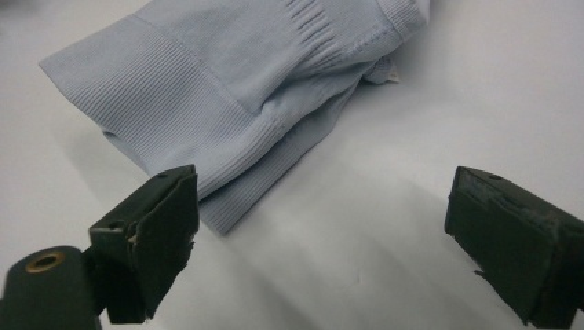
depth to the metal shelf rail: no metal shelf rail visible
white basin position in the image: white basin not found
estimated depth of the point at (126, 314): 2.5 inches
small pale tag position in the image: (393, 79)
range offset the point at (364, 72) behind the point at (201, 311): 1.7 inches
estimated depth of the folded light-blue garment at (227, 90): 5.7 inches
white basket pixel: not in this picture
